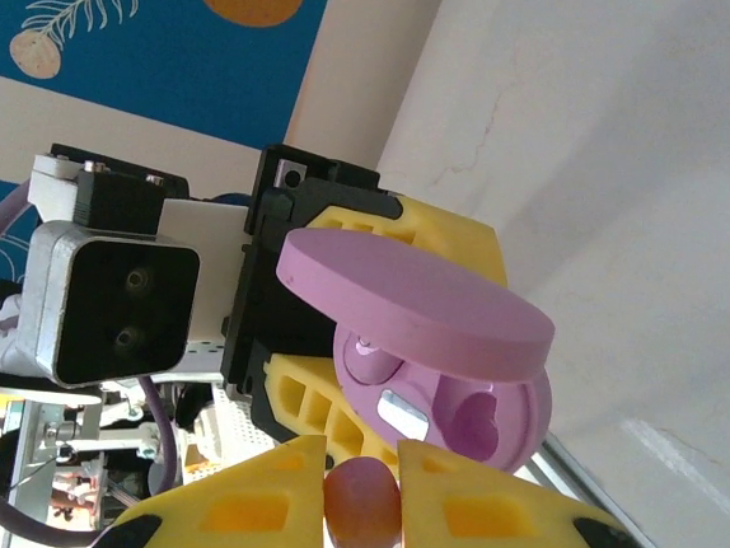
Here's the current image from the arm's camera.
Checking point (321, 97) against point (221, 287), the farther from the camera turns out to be point (321, 97).
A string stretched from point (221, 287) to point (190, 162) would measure 55.7 cm.
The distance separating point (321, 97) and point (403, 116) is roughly 12.1 cm.
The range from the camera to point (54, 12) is 55.1 cm.
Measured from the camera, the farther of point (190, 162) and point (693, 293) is point (190, 162).
